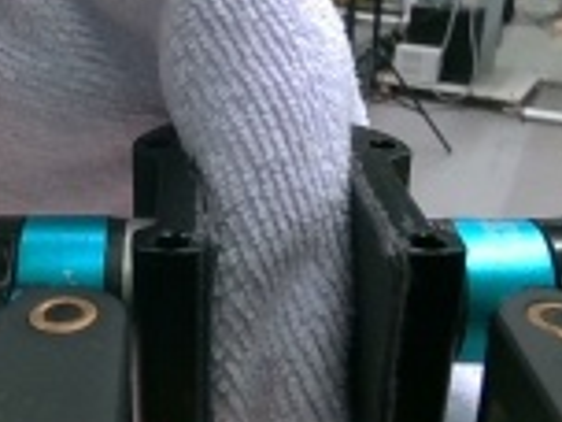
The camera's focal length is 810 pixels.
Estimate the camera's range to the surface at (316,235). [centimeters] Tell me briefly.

8.8 centimetres.

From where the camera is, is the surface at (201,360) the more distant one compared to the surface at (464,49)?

no

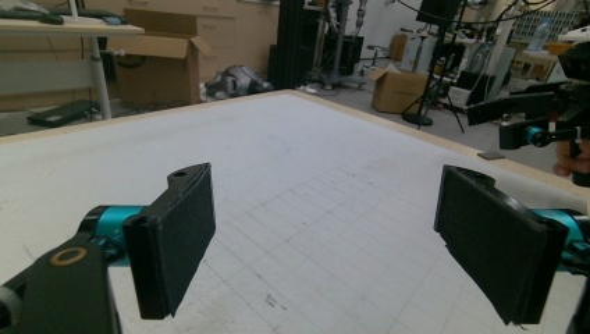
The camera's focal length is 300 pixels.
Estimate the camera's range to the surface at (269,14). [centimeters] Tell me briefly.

296.6 centimetres.

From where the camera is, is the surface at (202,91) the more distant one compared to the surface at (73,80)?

yes

